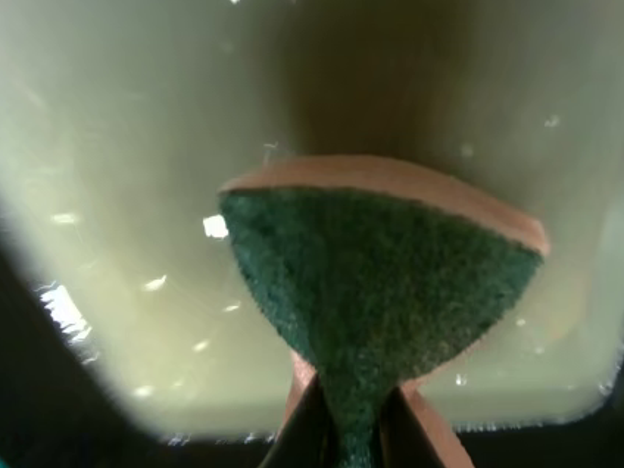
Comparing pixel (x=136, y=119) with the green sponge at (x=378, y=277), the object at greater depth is pixel (x=136, y=119).
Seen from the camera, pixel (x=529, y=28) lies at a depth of 9 cm.
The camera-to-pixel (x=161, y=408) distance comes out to 18 cm.
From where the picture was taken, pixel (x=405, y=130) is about 11 cm away.
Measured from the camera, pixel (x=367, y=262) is 8 cm away.
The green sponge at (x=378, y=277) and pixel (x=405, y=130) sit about 4 cm from each other.
